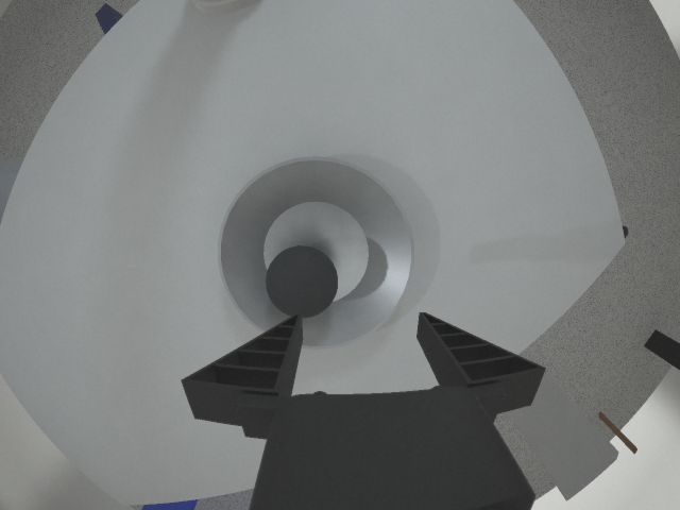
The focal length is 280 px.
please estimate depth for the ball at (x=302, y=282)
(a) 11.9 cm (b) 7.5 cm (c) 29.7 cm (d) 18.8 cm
d

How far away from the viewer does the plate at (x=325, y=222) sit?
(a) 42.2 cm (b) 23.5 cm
b

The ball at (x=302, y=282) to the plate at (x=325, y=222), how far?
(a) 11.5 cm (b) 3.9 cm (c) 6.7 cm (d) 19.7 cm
c

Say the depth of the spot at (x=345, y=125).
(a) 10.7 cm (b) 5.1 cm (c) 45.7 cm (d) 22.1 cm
d

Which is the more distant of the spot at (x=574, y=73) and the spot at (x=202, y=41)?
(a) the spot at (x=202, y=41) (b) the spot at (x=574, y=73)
b

